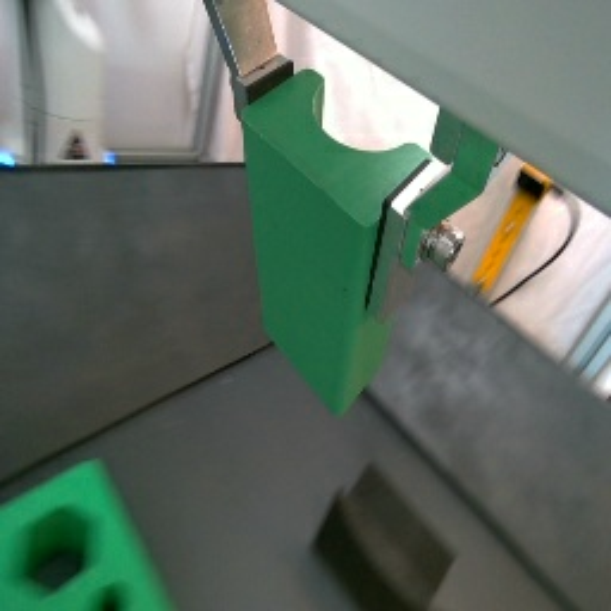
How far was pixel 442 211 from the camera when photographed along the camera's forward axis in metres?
0.095

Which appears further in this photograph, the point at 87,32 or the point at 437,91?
the point at 87,32

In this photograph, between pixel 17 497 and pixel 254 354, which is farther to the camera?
pixel 254 354

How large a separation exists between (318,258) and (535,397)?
0.541 meters

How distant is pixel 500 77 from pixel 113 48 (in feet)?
3.336

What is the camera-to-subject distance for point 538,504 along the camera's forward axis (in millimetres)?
495

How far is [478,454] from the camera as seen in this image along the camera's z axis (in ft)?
1.732

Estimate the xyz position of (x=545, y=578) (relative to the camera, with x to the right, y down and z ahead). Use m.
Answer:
(0.315, 0.259, 0.472)

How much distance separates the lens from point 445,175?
3.58 inches

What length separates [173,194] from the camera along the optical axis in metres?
0.476

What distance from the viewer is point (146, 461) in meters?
0.396

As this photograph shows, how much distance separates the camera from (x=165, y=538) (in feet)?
1.163

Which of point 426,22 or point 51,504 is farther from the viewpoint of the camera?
point 51,504

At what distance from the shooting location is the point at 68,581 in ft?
1.000

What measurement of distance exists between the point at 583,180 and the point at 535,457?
1.842 feet

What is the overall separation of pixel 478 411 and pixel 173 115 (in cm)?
93.1

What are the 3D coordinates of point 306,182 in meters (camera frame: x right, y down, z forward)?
(0.003, -0.028, 0.113)

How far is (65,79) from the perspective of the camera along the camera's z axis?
0.487 meters

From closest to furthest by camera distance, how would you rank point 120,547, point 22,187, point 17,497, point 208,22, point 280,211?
point 280,211 → point 120,547 → point 17,497 → point 22,187 → point 208,22

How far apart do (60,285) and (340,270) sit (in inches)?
14.18

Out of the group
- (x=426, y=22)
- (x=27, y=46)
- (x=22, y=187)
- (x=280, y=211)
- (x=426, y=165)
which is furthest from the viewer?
(x=27, y=46)

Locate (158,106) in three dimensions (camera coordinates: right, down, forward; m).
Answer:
(-0.371, -0.404, 0.988)

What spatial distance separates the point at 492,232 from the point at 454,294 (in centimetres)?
12.5
